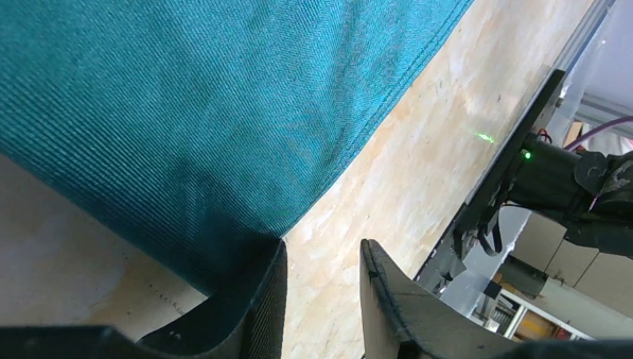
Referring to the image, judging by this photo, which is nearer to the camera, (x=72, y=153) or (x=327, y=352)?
(x=72, y=153)

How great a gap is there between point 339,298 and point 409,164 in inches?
3.00

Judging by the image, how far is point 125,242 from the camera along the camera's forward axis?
0.099 metres

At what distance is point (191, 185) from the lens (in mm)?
102

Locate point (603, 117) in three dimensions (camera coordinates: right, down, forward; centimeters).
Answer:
(44.8, -9.7, 70.4)

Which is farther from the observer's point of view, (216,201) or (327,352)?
(327,352)

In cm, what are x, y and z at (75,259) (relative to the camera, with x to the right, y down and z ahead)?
(-4.7, 1.6, 9.0)

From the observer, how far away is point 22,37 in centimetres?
6.3

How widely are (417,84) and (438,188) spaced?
0.385 ft

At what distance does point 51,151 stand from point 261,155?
0.174 feet

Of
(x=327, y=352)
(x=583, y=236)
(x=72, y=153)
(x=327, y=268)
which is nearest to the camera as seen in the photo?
(x=72, y=153)

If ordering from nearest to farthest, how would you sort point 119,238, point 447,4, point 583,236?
point 119,238, point 447,4, point 583,236

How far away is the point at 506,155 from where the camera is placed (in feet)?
1.298

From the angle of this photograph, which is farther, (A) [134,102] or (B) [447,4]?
(B) [447,4]

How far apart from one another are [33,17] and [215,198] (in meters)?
0.056

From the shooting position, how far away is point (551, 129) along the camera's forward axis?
562mm

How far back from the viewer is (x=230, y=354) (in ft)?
0.214

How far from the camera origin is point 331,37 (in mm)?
120

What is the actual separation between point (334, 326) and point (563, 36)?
32.8cm

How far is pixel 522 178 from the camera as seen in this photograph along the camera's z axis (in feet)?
1.319

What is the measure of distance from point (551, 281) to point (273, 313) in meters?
4.640

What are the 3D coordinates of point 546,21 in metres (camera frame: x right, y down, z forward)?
(0.163, -0.112, 0.323)

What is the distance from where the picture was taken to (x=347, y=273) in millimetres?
223
